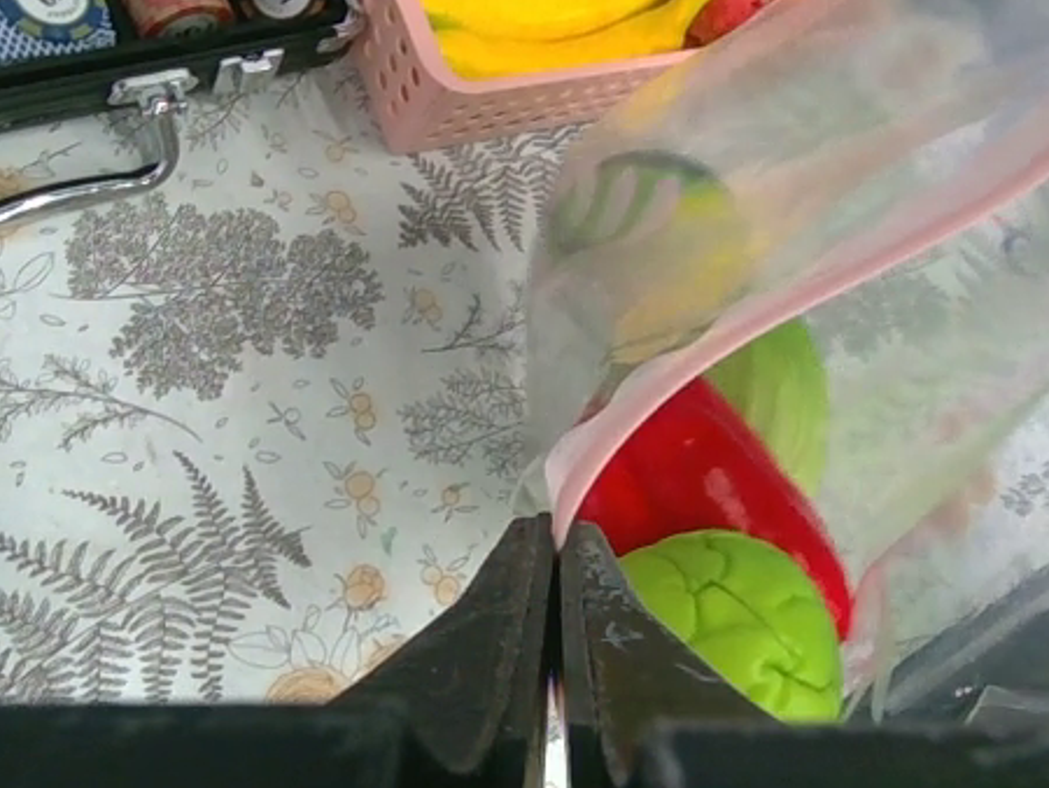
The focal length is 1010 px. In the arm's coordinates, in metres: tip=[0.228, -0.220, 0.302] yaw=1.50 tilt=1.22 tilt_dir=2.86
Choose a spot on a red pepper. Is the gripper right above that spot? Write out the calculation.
Red pepper: pixel (691, 479)
Where the gripper would land: (191, 644)
Offset right in the image ≈ 0.052 m
Offset up in the image ≈ 0.023 m
Image right, in the arm's axes = (cos(yaw), sin(yaw)) = (cos(1.50), sin(1.50)) = (0.071, 0.997)
Image up, in the arm's axes = (-sin(yaw), cos(yaw)) = (-0.997, 0.071)
Move = offset right × image right + offset up × image up = 0.052 × (0.071, 0.997) + 0.023 × (-0.997, 0.071) = (-0.019, 0.053) m
Target = tip + move = (0.228, -0.220) + (-0.019, 0.053) = (0.209, -0.167) m
Distance to move = √((-0.019)² + 0.053²) = 0.056 m
Lined up (within 0.02 m)? 0.056 ≥ 0.02, so no
